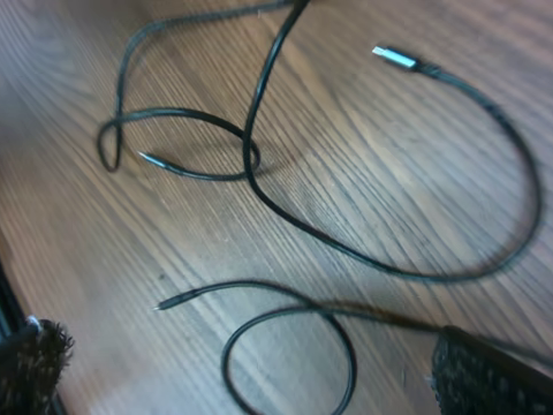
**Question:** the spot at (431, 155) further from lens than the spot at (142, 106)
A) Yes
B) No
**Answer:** B)

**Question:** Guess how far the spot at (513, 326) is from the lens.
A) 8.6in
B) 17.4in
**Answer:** A)

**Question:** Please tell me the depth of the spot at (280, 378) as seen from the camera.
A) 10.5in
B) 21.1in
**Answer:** A)

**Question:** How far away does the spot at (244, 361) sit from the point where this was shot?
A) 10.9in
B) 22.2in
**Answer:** A)

